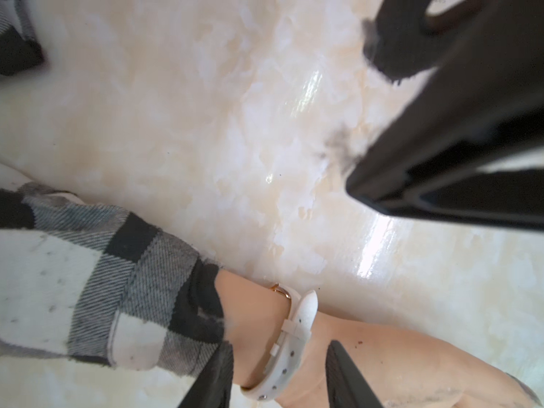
1. You're looking through the wrist camera. How would you move to aim straight at the plaid sleeve at column 64, row 278 in inches?
3.1 inches left and 1.2 inches up
2. how far forward along the approach axis is the strap relative to the finger tips
Measure in inches.
approximately 0.2 inches
